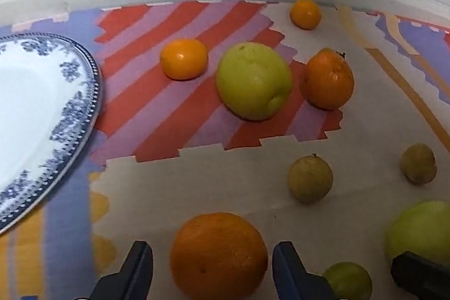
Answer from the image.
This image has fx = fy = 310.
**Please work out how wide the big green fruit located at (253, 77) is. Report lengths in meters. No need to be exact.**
Approx. 0.05 m

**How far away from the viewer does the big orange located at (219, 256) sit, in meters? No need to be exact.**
Approx. 0.11 m

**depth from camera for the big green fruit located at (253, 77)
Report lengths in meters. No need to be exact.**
Approx. 0.17 m

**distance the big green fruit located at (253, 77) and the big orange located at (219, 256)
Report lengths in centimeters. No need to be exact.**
Approx. 11 cm

